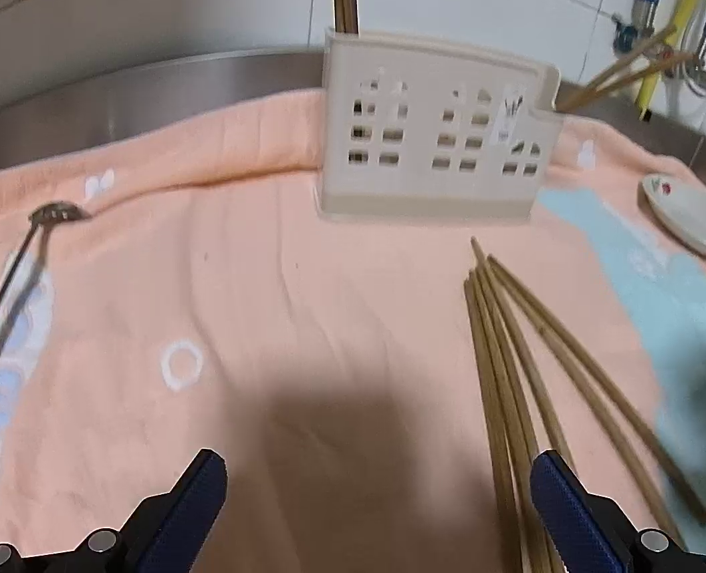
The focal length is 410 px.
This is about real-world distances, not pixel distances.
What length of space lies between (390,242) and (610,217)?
0.278 m

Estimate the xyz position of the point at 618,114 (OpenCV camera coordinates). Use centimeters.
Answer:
(34.4, -24.5, 43.3)

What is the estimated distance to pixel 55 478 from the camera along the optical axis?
14.4cm

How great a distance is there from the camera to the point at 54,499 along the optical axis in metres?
0.136

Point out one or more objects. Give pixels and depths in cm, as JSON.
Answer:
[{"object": "small white plate", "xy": [696, 217], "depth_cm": 42.3}, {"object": "cream utensil holder", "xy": [435, 145], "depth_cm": 28.3}]

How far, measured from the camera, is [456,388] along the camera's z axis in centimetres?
20.7

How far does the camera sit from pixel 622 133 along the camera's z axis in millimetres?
451

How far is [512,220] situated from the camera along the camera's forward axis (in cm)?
34.6

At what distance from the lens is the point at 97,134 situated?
1.031 ft

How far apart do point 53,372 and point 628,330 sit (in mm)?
385

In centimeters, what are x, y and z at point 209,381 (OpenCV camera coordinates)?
(-7.3, 4.7, 19.6)

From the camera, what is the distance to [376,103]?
25.9cm

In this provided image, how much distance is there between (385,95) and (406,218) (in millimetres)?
104

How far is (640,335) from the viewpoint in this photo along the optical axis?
0.828 feet

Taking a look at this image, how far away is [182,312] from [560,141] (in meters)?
0.450

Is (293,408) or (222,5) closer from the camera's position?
(293,408)

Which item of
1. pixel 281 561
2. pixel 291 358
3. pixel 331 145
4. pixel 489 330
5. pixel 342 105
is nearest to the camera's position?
pixel 281 561

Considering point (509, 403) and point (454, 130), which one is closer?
point (509, 403)
